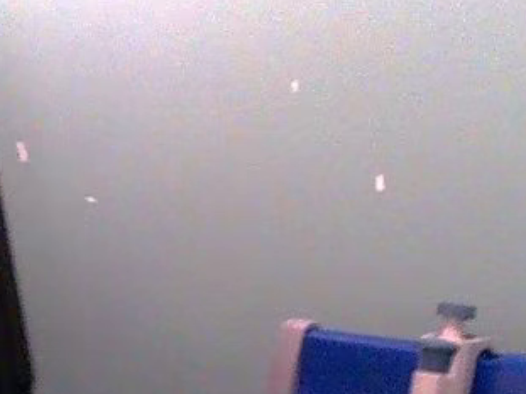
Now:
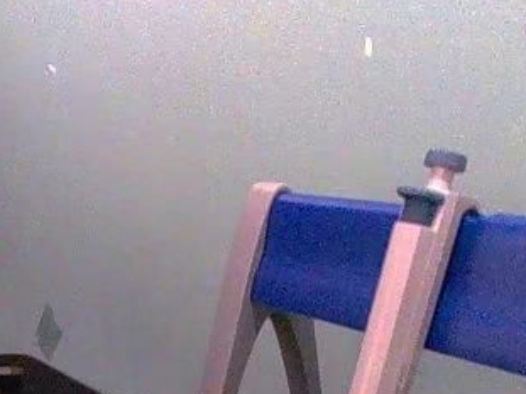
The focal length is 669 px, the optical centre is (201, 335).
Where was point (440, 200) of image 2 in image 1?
[455, 349]
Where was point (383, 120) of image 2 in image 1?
[399, 248]
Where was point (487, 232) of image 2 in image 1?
[503, 373]
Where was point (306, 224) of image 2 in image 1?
[336, 359]
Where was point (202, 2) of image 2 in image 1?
[224, 143]
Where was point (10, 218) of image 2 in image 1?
[58, 334]
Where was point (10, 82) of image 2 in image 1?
[53, 211]
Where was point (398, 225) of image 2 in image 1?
[417, 374]
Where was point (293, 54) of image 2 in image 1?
[311, 189]
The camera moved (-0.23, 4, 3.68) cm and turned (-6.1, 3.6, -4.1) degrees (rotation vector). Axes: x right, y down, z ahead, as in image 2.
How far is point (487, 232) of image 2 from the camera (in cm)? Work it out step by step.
Match in image 1: (503, 373)
Lens distortion: small
With the camera's turn undone = (503, 373) rotated by (6.1, -3.6, 4.1) degrees = (452, 321)
Shift in y = 321 - 232 = 89 px
Pixels from centre = 321 - 335 = -14 px
Depth = (focal length * move down - pixels from centre * move ahead) / shift = (669 * 4 - (-14) * 3.68) / 89 = (2676 - (-51.52)) / 89 = 2727.52 / 89 = 30.6 cm
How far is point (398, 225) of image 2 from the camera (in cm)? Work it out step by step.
Match in image 1: (417, 374)
Lens distortion: small
With the camera's turn undone = (417, 374) rotated by (6.1, -3.6, 4.1) degrees = (370, 316)
Shift in y = 316 - 225 = 91 px
Pixels from centre = 316 - 335 = -19 px
Depth = (focal length * move down - pixels from centre * move ahead) / shift = (669 * 4 - (-19) * 3.68) / 91 = (2676 - (-69.92)) / 91 = 2745.92 / 91 = 30.2 cm
